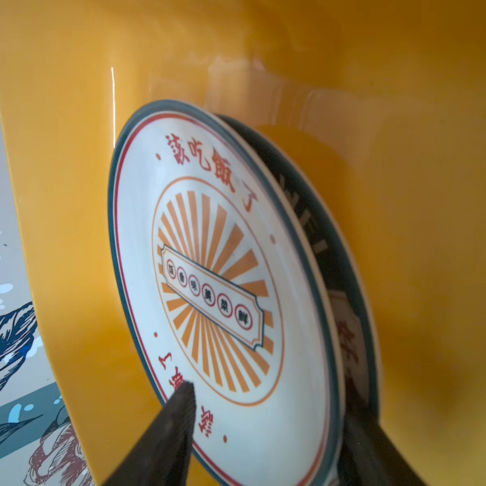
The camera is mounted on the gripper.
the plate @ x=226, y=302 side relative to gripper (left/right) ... Left.
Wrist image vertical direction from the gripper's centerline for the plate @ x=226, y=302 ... Up.
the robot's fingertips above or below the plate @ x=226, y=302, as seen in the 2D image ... Below.
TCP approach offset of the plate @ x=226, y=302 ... 29 millimetres.
